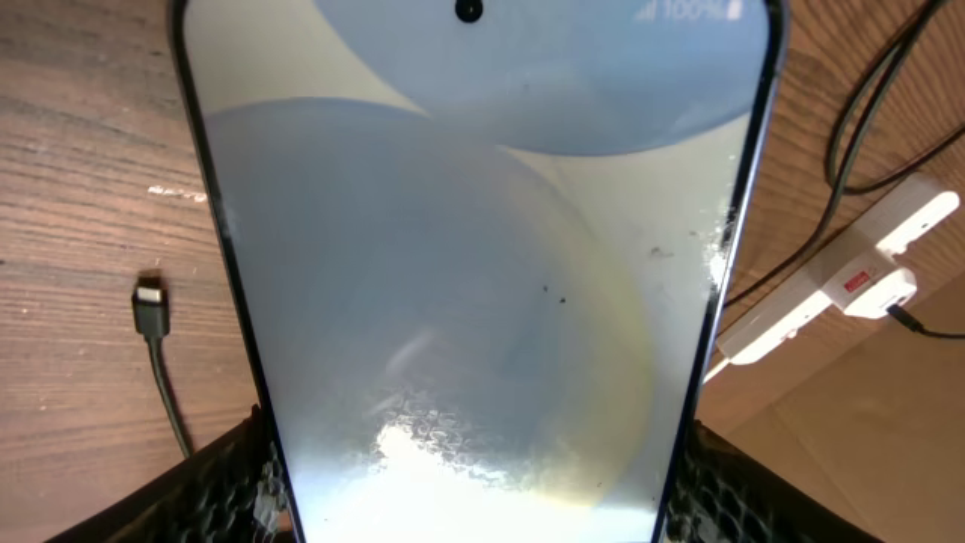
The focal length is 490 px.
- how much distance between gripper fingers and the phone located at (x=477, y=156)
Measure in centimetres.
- 5.8 centimetres
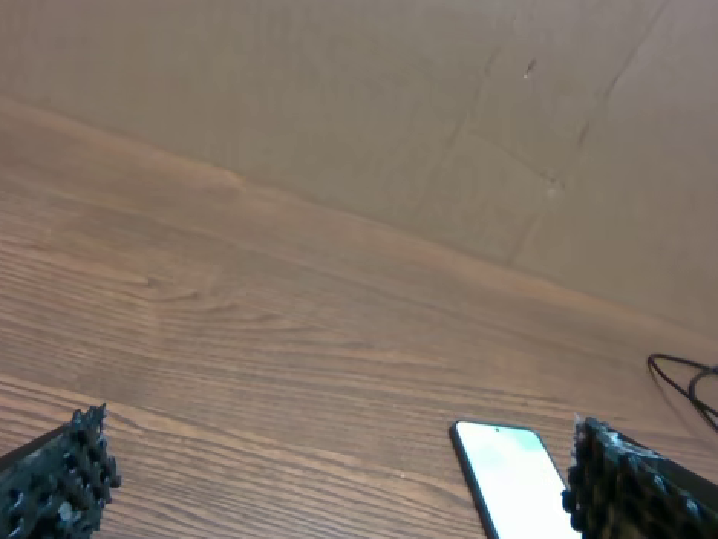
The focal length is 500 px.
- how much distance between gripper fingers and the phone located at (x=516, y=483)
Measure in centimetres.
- 28.2 centimetres
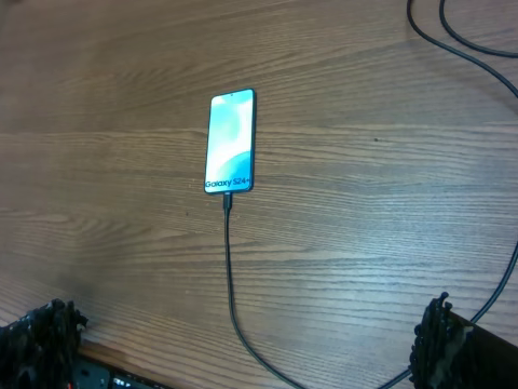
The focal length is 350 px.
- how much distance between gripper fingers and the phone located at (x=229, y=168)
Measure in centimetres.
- 41.5 centimetres
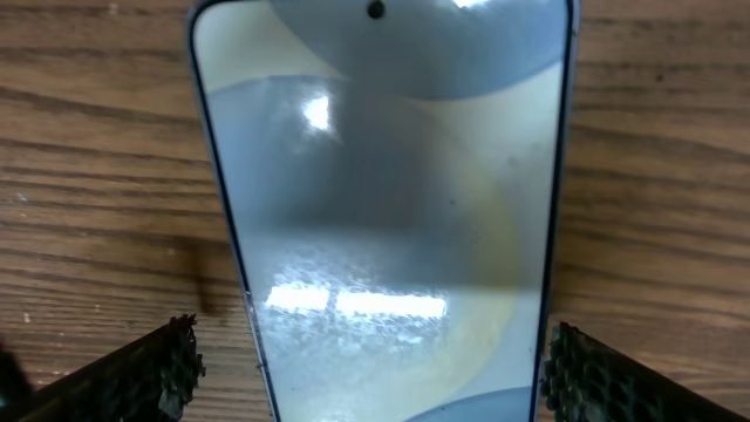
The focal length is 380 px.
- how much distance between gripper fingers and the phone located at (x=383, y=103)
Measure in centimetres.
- 5.8 centimetres
